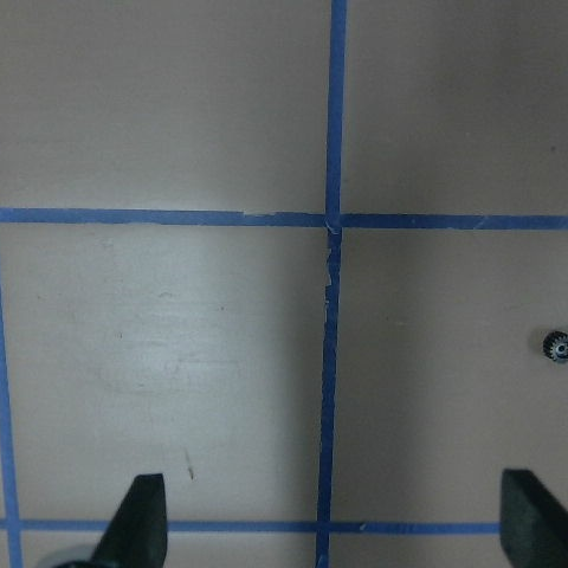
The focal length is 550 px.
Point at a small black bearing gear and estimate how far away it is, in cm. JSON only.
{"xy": [559, 346], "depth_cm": 40.1}
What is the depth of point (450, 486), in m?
0.430
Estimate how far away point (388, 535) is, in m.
0.438
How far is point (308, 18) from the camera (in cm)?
35.9
